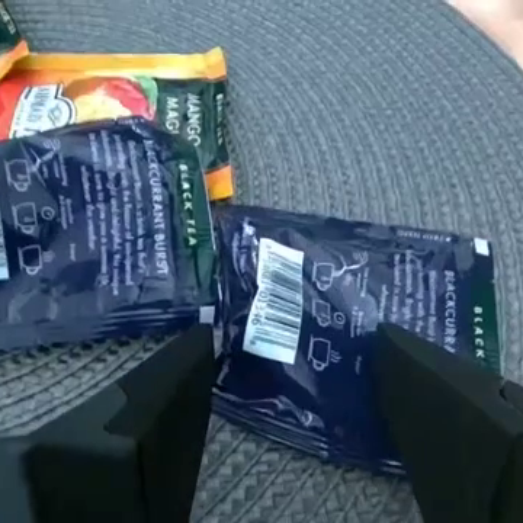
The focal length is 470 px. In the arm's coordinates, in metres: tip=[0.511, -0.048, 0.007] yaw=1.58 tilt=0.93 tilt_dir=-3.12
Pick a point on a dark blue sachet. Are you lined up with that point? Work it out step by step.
Dark blue sachet: pixel (350, 327)
Spot straight below the gripper: (297, 347)
Gap right in the image ≈ 0.012 m
Gap up in the image ≈ 0.004 m
Image right, in the arm's axes = (cos(yaw), sin(yaw)) = (cos(1.58), sin(1.58)) = (-0.009, 1.000)
Image up, in the arm's axes = (-sin(yaw), cos(yaw)) = (-1.000, -0.009)
Move = gap right * image right + gap up * image up = 0.012 * (-0.009, 1.000) + 0.004 * (-1.000, -0.009) = (-0.004, 0.012) m
Target = tip + move = (0.511, -0.048) + (-0.004, 0.012) = (0.507, -0.036) m
Length of the move = sqrt((-0.004)^2 + 0.012^2) = 0.013 m
Lined up (within 0.02 m)? 0.013 < 0.02, so yes
